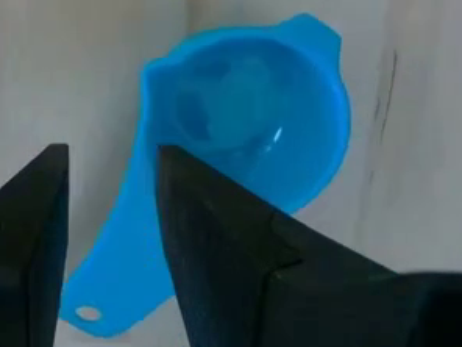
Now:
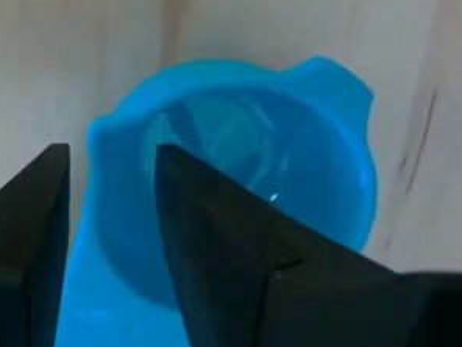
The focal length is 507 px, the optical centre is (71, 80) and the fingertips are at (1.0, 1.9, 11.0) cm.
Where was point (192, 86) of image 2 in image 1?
[213, 39]
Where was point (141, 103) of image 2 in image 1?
[179, 54]
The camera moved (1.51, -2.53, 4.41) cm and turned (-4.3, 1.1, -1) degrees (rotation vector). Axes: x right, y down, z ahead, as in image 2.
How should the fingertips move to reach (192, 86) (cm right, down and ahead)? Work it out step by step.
Same point in image 1: (213, 39)
Lens distortion: small
Without the rotation = (213, 39) rotated by (4.3, -1.1, 1) degrees = (205, 3)
Disparity in y = 3 − 86 = -83 px
Pixels from centre = 3 − 80 = -77 px
Depth = (focal length × move down − pixels from centre × move ahead) ÷ disparity = (507 × (-2.53) − (-77) × 4.41) ÷ (-83) = (-1282.71 − (-339.57)) ÷ (-83) = -943.14 ÷ (-83) = 11.4 cm
Right of the camera = (x − centre x) × depth ÷ focal length = (192 − 71) × 11.4 ÷ 507 = 2.7 cm
Down from the camera = (y − centre y) × depth ÷ focal length = (86 − 80) × 11.4 ÷ 507 = 0.1 cm
Offset = (right, down, depth) − fingertips = (2.7, 0.1, 11.4) − (1.0, 1.9, 11.0) = (1.7, -1.8, 0.4) cm
Would closing now pinch that exact spot? maybe
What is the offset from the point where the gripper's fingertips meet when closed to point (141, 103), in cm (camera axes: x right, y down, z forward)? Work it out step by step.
Same point in image 1: (179, 54)
Lens distortion: small
Without the rotation = (179, 54) rotated by (4.3, -1.1, 1) degrees = (170, 18)
Disparity in y = 18 − 103 = -85 px
Pixels from centre = 18 − 80 = -62 px
Depth = (focal length × move down − pixels from centre × move ahead) ÷ disparity = (507 × (-2.53) − (-62) × 4.41) ÷ (-85) = (-1282.71 − (-273.42)) ÷ (-85) = -1009.29 ÷ (-85) = 11.9 cm
Right of the camera = (x − centre x) × depth ÷ focal length = (141 − 71) × 11.9 ÷ 507 = 1.6 cm
Down from the camera = (y − centre y) × depth ÷ focal length = (103 − 80) × 11.9 ÷ 507 = 0.5 cm
Offset = (right, down, depth) − fingertips = (1.6, 0.5, 11.9) − (1.0, 1.9, 11.0) = (0.6, -1.4, 0.9) cm
Would closing now pinch that exact spot? maybe
